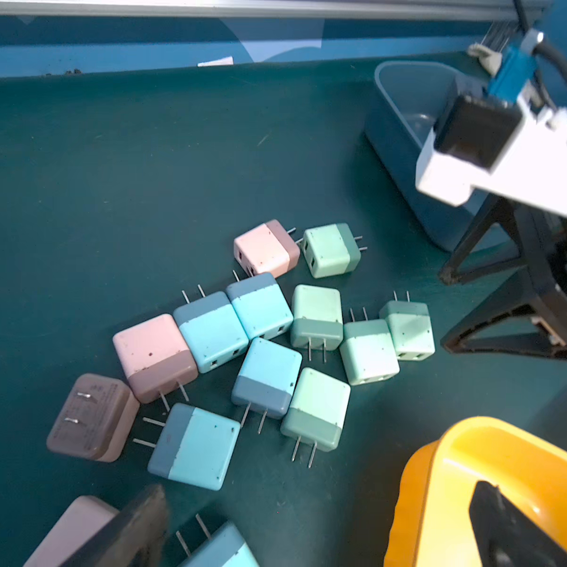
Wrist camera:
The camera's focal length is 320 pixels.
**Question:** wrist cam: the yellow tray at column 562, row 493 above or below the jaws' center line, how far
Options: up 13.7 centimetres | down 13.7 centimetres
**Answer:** down 13.7 centimetres

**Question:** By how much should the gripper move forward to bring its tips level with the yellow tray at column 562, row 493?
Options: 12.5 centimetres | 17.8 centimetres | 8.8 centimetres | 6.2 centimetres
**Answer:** 8.8 centimetres

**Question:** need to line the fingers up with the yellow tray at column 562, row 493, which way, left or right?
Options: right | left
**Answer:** right

